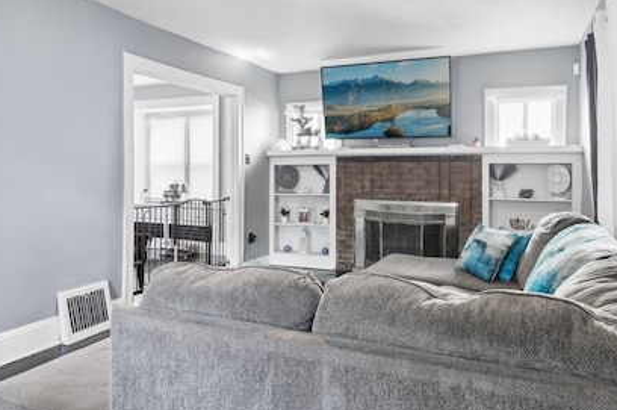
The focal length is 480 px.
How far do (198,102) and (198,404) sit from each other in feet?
19.4

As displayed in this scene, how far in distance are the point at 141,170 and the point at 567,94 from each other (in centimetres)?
570

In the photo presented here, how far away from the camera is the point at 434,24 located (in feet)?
13.5

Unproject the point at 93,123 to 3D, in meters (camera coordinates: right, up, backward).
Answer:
(-1.61, 0.62, -3.59)

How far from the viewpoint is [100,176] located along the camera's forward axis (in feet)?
12.1

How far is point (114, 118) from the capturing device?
3.76 meters

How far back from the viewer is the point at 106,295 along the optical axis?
12.2ft

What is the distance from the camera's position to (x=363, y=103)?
5495 millimetres

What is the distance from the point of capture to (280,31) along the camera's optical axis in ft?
14.2

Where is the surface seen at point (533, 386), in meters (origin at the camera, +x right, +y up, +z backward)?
(0.40, -0.32, -0.88)

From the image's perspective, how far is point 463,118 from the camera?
5.31m

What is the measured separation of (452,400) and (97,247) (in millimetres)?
3326

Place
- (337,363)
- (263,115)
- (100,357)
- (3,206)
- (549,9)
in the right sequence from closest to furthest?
(337,363)
(100,357)
(3,206)
(549,9)
(263,115)

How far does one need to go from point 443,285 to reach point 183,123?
16.0 ft

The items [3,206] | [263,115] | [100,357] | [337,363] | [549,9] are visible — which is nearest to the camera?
[337,363]

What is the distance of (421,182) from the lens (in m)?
5.23

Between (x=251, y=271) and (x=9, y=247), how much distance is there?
96.4 inches

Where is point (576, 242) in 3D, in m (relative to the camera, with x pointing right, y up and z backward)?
(1.33, -0.18, -2.37)

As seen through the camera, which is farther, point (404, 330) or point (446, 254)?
point (446, 254)

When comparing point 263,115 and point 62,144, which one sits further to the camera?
point 263,115

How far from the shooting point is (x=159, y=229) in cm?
625

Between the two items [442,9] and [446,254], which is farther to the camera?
[446,254]

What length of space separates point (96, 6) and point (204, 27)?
930mm
